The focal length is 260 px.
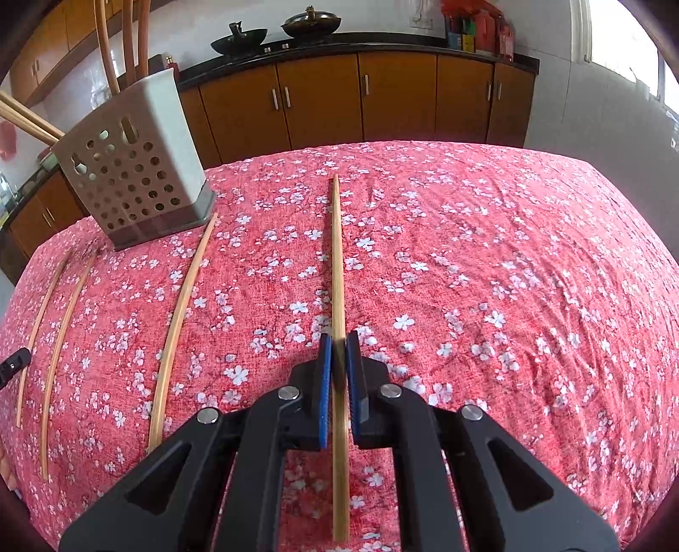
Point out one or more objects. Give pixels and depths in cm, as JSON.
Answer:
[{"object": "perforated beige utensil holder", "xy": [136, 178], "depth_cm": 15.9}]

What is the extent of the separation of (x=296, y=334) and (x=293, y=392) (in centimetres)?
6.1

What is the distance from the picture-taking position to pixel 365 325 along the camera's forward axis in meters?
0.14

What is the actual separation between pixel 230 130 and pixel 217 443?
1351 mm

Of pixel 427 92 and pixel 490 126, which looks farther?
pixel 490 126

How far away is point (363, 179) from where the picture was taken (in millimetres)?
233

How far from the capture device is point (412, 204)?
20.4 centimetres

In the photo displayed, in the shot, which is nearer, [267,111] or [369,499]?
[369,499]

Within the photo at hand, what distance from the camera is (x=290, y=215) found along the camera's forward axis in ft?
0.67

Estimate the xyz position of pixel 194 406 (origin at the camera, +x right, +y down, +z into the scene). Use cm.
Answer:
(-7.5, 6.8, 10.9)

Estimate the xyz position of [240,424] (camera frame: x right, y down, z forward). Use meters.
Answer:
(-0.030, 0.045, 0.067)

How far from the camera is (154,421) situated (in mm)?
99

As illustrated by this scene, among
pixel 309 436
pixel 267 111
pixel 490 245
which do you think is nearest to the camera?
pixel 309 436

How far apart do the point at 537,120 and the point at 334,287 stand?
1849 mm

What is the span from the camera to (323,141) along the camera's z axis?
47.51 inches

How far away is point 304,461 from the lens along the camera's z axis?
9.3 cm

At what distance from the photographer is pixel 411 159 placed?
0.26 meters

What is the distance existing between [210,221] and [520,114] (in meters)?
1.83
